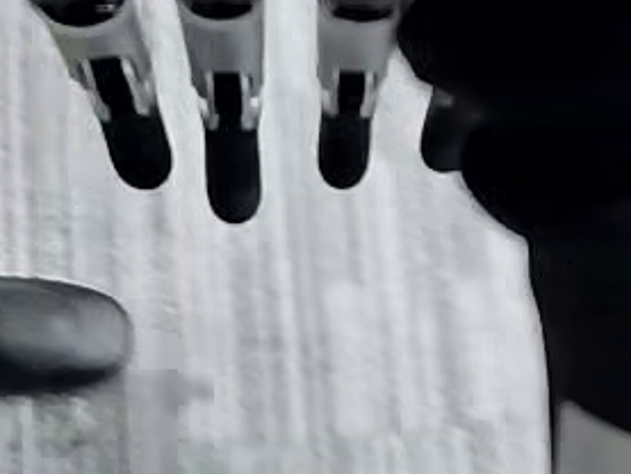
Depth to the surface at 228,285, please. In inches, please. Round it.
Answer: 18
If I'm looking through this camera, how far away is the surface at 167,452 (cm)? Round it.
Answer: 41
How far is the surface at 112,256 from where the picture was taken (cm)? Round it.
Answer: 43
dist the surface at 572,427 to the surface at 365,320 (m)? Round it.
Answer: 0.42
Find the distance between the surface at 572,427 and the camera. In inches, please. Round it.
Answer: 3
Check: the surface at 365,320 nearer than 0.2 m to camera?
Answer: No.
